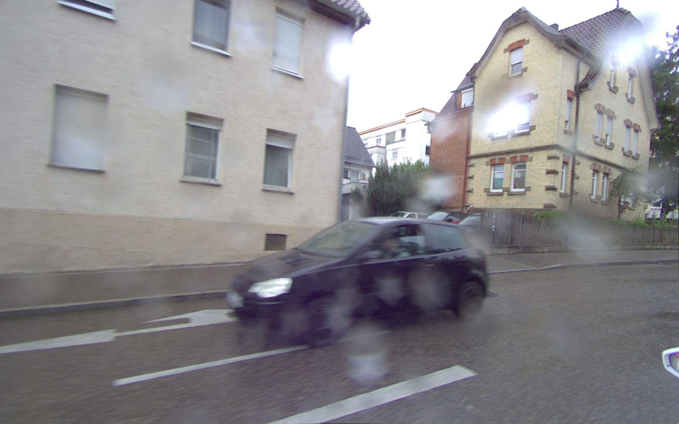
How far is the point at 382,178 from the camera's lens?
21.3 meters

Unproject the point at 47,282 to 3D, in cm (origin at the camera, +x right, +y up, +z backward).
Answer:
(-555, -124, -655)

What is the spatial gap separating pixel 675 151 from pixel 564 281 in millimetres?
30063

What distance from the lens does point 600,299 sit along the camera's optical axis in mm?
6544

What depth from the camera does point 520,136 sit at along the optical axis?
18284 millimetres

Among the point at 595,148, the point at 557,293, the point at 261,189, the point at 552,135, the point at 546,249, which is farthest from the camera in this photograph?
the point at 595,148

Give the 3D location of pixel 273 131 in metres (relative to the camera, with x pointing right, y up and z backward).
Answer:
(-1.81, 2.09, -9.17)

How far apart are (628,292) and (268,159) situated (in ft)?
28.4

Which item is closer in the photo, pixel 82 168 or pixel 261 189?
pixel 82 168

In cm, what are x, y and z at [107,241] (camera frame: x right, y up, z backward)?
(-479, -53, -711)

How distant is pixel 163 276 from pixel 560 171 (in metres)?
18.4

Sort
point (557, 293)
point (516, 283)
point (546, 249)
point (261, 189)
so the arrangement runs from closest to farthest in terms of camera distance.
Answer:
point (557, 293)
point (516, 283)
point (261, 189)
point (546, 249)

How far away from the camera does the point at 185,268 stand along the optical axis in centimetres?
781

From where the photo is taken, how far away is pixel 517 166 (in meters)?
21.8

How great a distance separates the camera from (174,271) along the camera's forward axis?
25.3 feet

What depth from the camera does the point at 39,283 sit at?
6473mm

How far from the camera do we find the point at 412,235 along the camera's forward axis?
521 cm

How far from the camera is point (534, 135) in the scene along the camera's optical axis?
17631 millimetres

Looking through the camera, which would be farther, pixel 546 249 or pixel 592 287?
pixel 546 249

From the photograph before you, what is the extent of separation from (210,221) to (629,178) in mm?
21786

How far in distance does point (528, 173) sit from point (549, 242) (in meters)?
4.80

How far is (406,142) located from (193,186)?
3684cm
